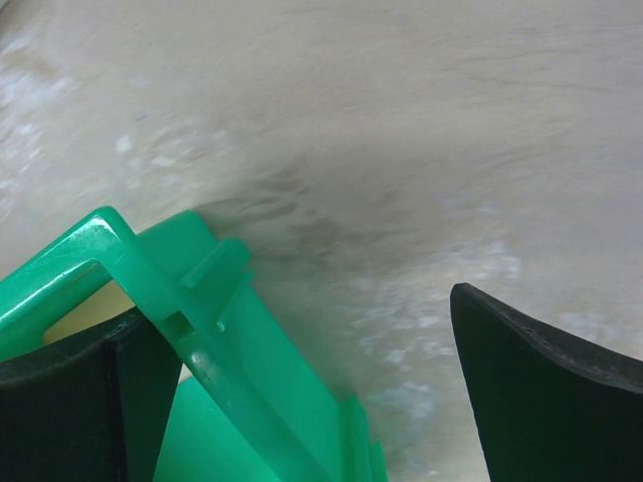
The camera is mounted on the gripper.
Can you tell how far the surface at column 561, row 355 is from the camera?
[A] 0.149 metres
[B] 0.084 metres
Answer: [B]
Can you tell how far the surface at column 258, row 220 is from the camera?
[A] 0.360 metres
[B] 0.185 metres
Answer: [B]
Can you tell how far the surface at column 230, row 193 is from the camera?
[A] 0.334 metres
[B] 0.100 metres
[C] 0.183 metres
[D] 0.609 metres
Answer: [C]
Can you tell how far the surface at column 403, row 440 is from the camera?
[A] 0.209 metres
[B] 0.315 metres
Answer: [A]
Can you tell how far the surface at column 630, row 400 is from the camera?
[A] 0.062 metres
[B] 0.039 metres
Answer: [A]
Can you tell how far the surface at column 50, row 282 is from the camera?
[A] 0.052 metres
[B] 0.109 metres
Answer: [B]
